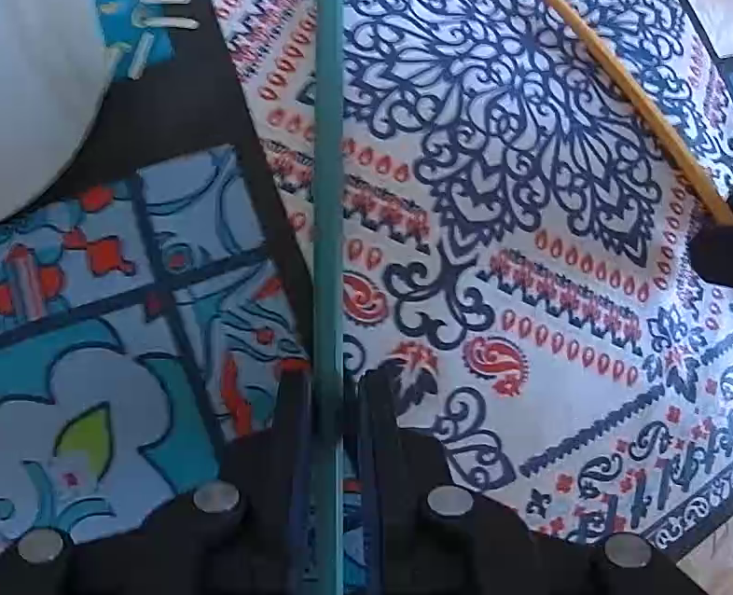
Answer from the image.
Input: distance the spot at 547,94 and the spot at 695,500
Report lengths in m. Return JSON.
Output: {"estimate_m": 0.132}
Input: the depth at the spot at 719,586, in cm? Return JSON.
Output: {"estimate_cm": 14.2}
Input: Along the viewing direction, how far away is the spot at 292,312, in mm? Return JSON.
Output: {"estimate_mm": 135}
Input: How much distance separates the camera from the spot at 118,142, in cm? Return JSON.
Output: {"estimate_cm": 13.5}
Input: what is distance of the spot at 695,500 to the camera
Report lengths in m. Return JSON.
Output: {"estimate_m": 0.146}
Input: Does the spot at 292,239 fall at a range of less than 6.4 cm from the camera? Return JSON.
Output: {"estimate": false}
